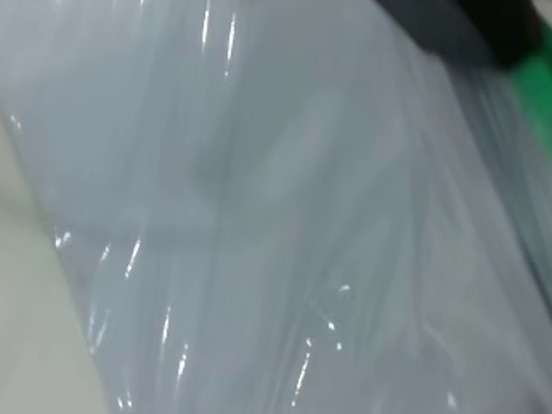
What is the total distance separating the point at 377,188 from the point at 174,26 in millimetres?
102

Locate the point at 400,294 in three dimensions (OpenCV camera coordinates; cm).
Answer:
(4.1, 2.9, 32.5)

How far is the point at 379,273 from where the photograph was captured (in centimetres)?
33.0

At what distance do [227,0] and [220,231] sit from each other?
85 millimetres

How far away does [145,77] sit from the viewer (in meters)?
0.370

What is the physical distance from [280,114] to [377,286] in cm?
7.1

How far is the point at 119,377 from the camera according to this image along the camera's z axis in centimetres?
35.0

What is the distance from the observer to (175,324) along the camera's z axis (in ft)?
1.155

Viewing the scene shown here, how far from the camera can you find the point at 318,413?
13.07 inches

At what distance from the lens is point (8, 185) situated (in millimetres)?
346

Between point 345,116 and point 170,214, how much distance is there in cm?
7.3

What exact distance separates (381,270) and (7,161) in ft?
0.455

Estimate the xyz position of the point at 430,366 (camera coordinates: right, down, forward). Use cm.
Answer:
(4.9, 5.1, 31.7)

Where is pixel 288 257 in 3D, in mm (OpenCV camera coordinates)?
(4, 18, 344)

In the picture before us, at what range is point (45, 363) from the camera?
1.099 feet

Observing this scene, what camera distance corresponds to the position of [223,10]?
36.3 cm

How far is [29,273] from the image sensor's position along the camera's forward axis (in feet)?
1.115

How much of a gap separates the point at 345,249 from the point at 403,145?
0.040 meters
